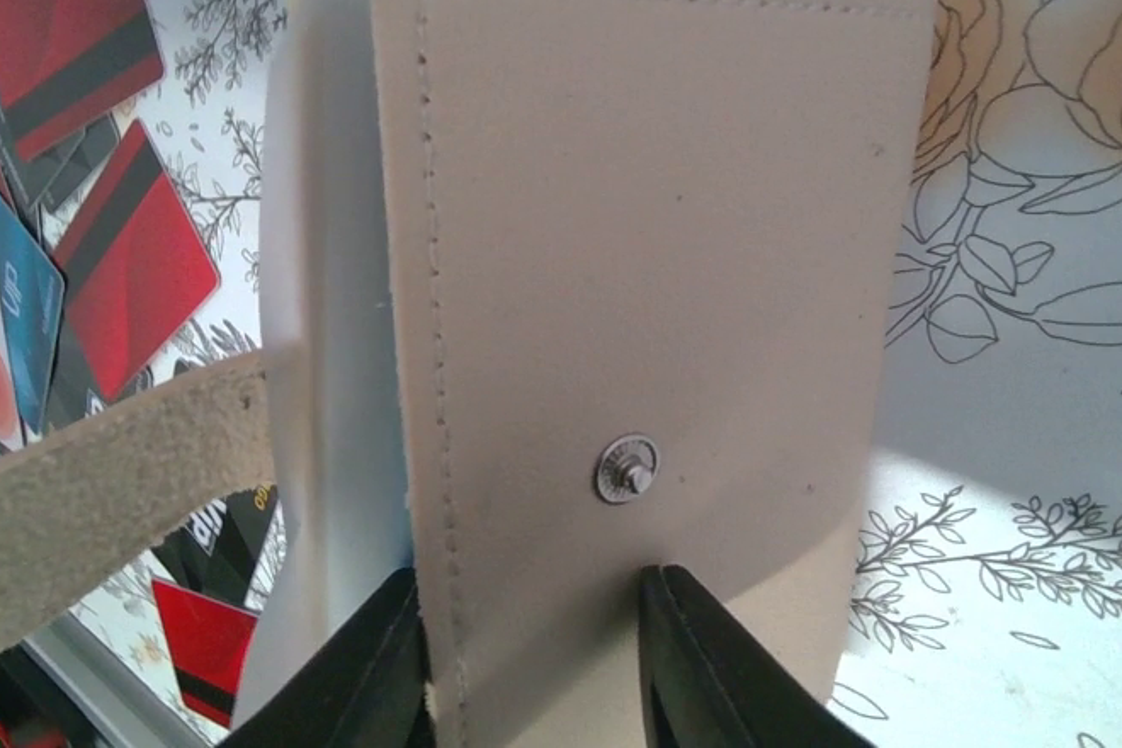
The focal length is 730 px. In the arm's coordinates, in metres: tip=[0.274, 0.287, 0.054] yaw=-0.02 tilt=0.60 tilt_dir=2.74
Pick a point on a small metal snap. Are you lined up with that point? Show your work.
Small metal snap: at (624, 475)
Where the gripper would land if it went straight down: (549, 606)
Gap right in the image ≈ 0.011 m
Gap up in the image ≈ 0.020 m
Image right, in the arm's axes = (cos(yaw), sin(yaw)) = (cos(-0.02), sin(-0.02)) = (1.000, -0.020)
Image up, in the arm's axes = (-sin(yaw), cos(yaw)) = (0.020, 1.000)
Move = gap right × image right + gap up × image up = 0.011 × (1.000, -0.020) + 0.020 × (0.020, 1.000) = (0.011, 0.020) m
Target = tip + move = (0.274, 0.287) + (0.011, 0.020) = (0.285, 0.307) m
Distance to move = √(0.011² + 0.020²) = 0.023 m
Lined up (within 0.02 m)? 0.023 ≥ 0.02, so no
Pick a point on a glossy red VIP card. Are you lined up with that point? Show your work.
Glossy red VIP card: at (58, 7)
Where the gripper would land if it went straight down: (549, 606)
Gap right in the image ≈ -0.192 m
Gap up in the image ≈ 0.105 m
Image right, in the arm's axes = (cos(yaw), sin(yaw)) = (cos(-0.02), sin(-0.02)) = (1.000, -0.020)
Image up, in the arm's axes = (-sin(yaw), cos(yaw)) = (0.020, 1.000)
Move = gap right × image right + gap up × image up = -0.192 × (1.000, -0.020) + 0.105 × (0.020, 1.000) = (-0.190, 0.109) m
Target = tip + move = (0.274, 0.287) + (-0.190, 0.109) = (0.084, 0.396) m
Distance to move = √((-0.190)² + 0.109²) = 0.219 m
Lined up (within 0.02 m)? 0.219 ≥ 0.02, so no
